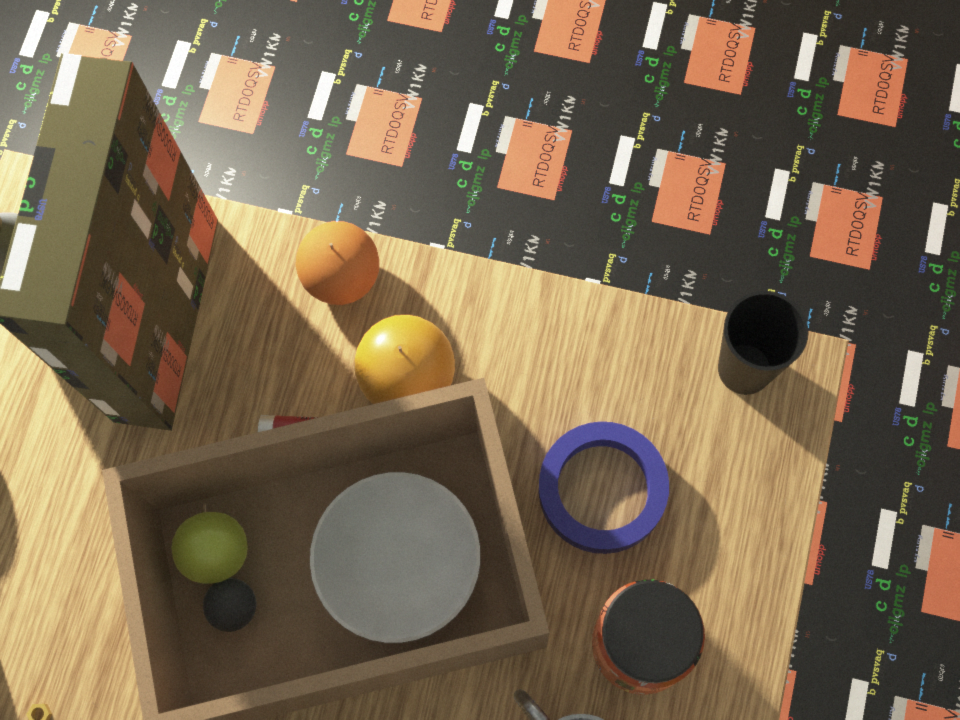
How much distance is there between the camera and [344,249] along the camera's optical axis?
1141mm

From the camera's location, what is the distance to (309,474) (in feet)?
3.77

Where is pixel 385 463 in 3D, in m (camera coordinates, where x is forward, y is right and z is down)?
(1.150, -0.080, 0.088)

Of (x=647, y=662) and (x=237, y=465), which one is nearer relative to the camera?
(x=647, y=662)

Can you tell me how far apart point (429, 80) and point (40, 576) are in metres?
1.10

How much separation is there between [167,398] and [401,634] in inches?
11.03

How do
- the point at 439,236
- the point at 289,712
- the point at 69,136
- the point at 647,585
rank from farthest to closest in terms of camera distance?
the point at 439,236 → the point at 289,712 → the point at 647,585 → the point at 69,136

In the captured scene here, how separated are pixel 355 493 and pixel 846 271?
3.396 ft

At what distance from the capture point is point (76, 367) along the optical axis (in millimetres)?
1001

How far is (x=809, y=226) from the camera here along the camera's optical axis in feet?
6.32

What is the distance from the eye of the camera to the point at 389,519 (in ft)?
3.71

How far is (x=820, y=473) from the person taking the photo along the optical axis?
1140mm

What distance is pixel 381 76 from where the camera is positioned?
6.617 feet

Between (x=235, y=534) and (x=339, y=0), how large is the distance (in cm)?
119.5

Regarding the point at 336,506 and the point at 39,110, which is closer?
the point at 336,506

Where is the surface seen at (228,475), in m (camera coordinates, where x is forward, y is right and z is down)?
(1.093, -0.202, 0.093)

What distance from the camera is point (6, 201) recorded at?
1235 millimetres
